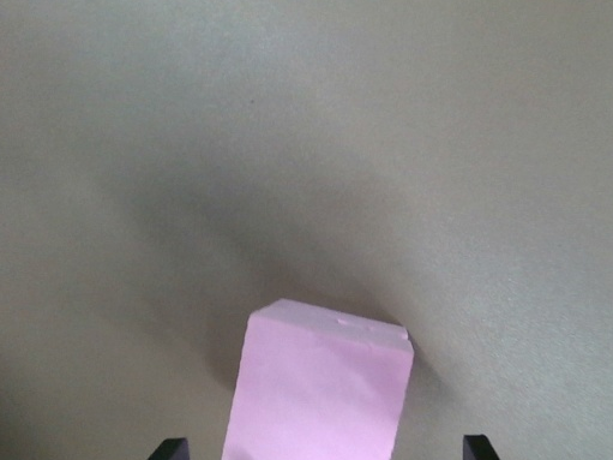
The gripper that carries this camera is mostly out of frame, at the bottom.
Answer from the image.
What's the left-right and up-down distance between where the gripper is pointing and the pink block? Answer: Left: 0.1 inches / up: 0.5 inches
What's the range from the camera to the pink block? Answer: 6.6 inches
